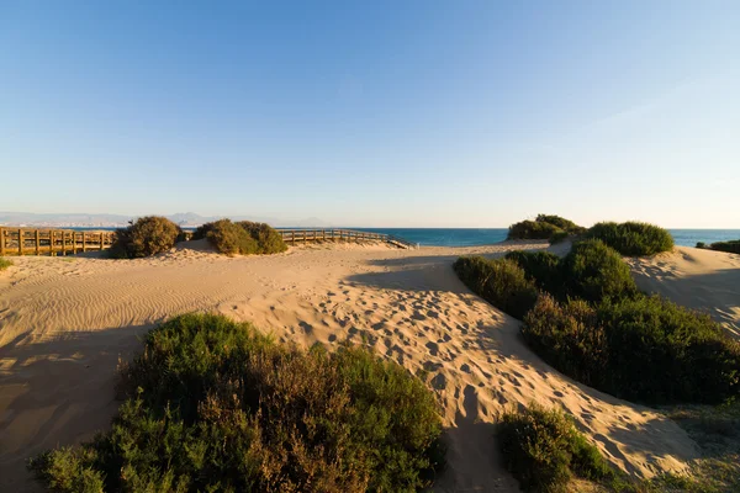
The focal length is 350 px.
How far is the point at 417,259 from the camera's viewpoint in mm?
14883

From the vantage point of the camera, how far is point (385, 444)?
11.6 ft

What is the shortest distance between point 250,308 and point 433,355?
3.55 metres

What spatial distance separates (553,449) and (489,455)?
2.22 ft

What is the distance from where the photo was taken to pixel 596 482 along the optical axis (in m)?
3.71

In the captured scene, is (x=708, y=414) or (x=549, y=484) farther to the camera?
(x=708, y=414)

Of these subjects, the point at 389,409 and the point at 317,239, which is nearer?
the point at 389,409

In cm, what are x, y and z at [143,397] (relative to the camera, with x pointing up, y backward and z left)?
(-159, -368, 238)

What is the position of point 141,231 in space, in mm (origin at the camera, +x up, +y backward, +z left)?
(764, -17359, 11336)

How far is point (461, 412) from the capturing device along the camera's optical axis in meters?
4.51

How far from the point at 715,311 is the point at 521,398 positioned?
301 inches

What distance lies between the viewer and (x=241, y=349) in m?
4.55

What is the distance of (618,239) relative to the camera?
12359 mm

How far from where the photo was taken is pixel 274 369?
3.92 m

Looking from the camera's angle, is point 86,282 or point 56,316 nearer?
point 56,316

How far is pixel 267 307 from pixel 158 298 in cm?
227

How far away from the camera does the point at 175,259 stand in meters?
15.2

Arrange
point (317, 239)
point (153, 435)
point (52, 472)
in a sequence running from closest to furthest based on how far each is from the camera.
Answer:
point (52, 472)
point (153, 435)
point (317, 239)

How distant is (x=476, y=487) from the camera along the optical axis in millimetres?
3604

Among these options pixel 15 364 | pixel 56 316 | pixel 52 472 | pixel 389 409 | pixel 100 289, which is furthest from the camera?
pixel 100 289

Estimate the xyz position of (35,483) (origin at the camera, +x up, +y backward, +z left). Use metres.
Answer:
(-2.05, -3.03, 2.89)

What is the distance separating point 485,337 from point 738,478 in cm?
365

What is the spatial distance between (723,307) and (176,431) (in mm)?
12283
